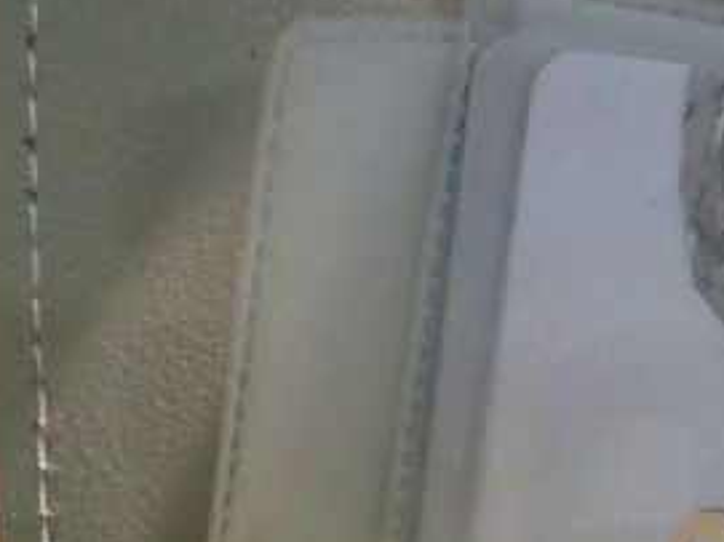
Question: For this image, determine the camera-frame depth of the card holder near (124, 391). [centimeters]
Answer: 6.7 centimeters

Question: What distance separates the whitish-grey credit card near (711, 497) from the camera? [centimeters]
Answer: 8.1 centimeters

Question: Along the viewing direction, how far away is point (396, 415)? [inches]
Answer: 2.9 inches

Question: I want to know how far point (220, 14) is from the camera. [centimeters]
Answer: 6.5 centimeters

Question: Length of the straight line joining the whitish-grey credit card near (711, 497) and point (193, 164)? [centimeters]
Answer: 4.8 centimeters

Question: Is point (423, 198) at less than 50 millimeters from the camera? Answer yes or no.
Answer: no

